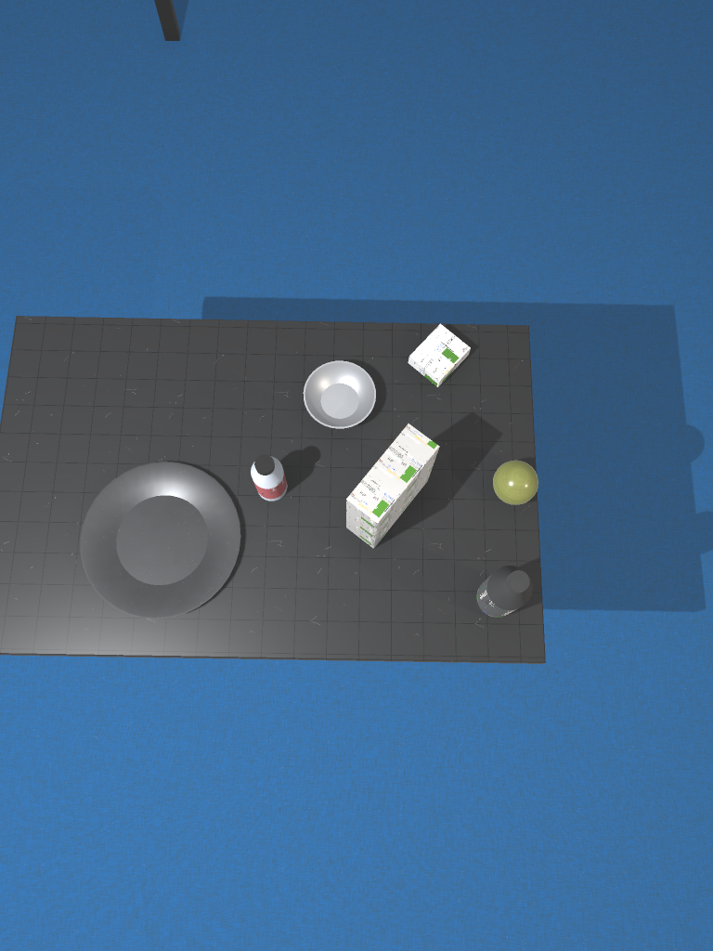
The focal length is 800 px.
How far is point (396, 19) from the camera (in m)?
2.79
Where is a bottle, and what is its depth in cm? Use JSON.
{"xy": [268, 477], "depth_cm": 123.9}
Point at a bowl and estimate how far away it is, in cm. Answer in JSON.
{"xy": [339, 395], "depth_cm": 139.1}
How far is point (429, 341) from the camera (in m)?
1.39
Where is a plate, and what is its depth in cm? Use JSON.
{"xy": [160, 540], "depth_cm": 131.6}
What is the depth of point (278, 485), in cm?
127.3
